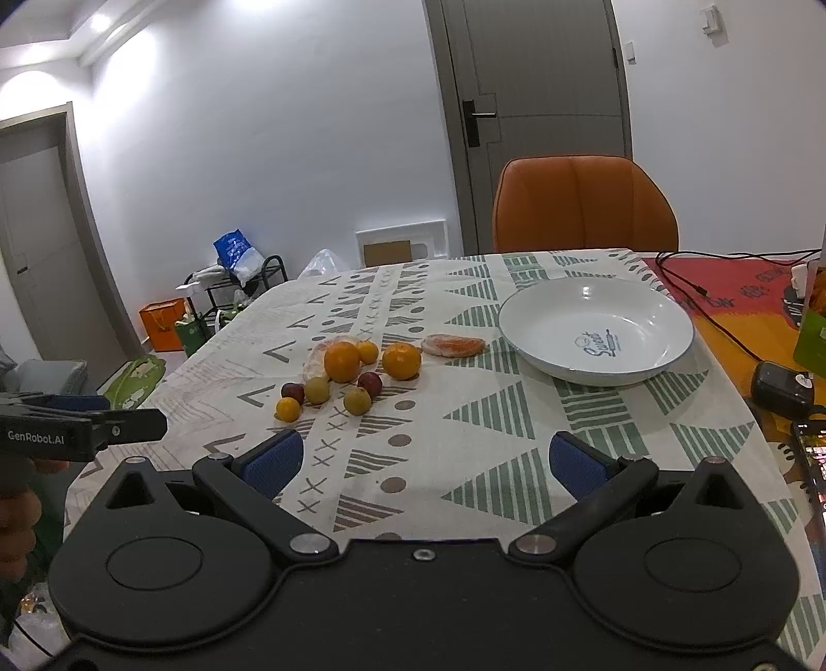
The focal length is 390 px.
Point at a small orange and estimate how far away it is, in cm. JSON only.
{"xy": [400, 360], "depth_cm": 37.4}
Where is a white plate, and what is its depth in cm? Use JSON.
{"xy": [598, 332], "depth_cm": 39.4}
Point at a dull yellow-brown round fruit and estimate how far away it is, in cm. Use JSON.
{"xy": [356, 399], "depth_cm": 33.9}
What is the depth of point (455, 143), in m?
1.633
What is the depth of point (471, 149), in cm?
163.9
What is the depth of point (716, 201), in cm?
90.5
